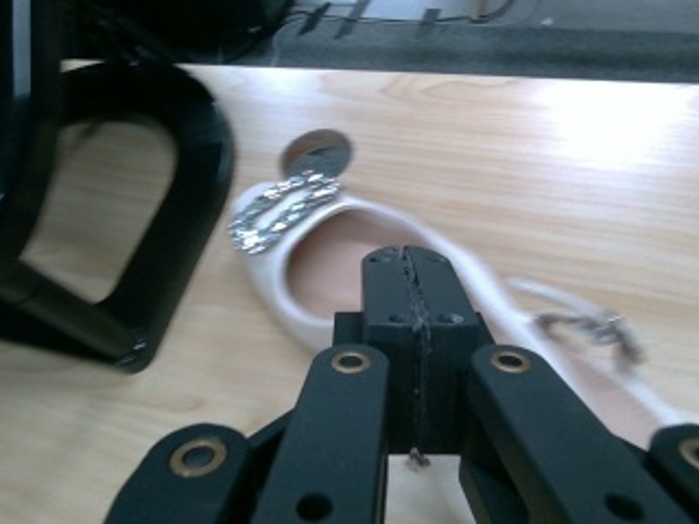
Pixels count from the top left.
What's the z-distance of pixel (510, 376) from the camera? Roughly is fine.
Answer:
About 7 cm.
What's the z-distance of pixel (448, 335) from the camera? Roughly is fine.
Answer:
About 8 cm.
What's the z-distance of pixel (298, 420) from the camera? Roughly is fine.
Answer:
About 6 cm.
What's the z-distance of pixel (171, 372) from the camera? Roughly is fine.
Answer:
About 25 cm.
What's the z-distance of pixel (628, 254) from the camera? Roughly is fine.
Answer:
About 22 cm.
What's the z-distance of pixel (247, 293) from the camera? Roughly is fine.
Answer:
About 26 cm.
